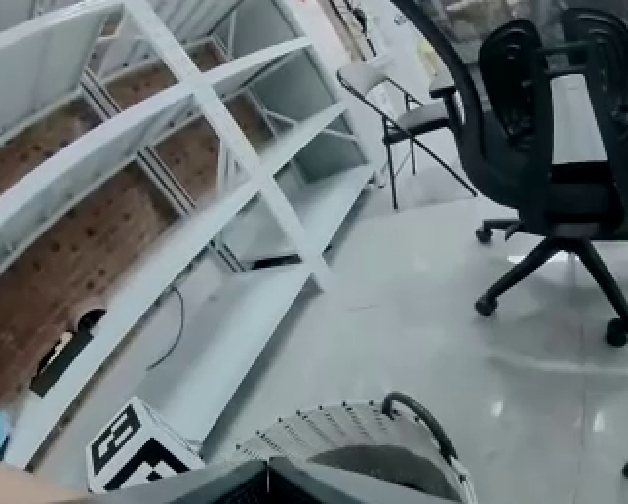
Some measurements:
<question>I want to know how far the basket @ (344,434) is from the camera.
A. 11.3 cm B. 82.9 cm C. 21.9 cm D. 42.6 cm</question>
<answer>D. 42.6 cm</answer>
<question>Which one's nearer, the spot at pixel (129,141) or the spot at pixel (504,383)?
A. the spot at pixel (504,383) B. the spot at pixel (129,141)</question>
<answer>A. the spot at pixel (504,383)</answer>
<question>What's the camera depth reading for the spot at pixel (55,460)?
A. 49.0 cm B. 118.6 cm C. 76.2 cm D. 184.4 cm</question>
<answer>C. 76.2 cm</answer>
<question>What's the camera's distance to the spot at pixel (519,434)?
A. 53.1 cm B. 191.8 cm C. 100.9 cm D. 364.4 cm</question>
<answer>A. 53.1 cm</answer>
